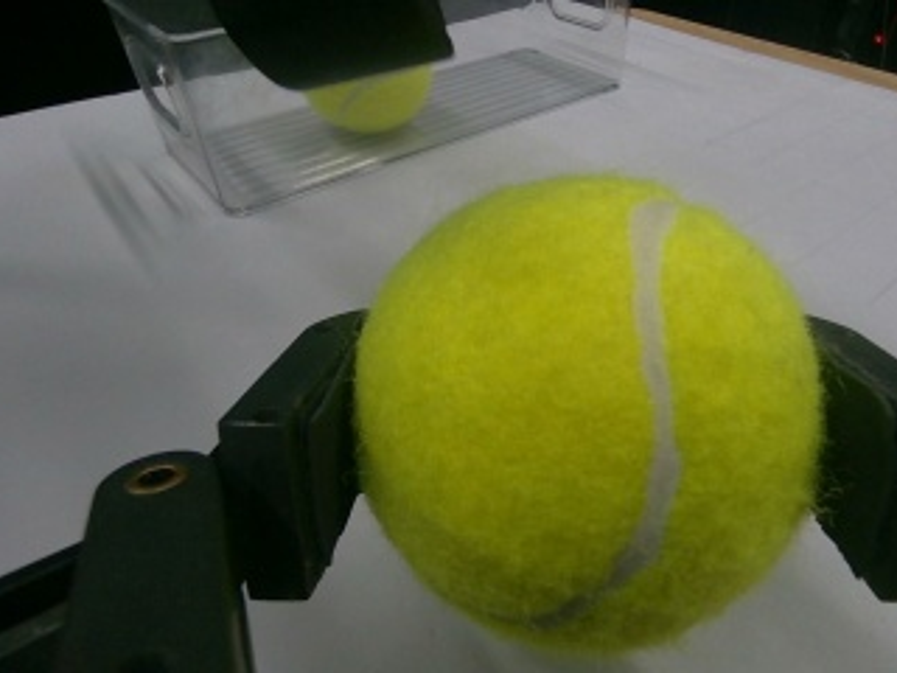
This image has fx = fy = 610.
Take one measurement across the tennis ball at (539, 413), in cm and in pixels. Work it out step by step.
True span ≈ 5.0 cm
Opposite edges: (357, 413), (819, 413)
Span in pixels = 819 − 357 = 462 px
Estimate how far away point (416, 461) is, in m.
0.058
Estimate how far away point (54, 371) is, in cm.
18.9
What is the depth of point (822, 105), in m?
0.359
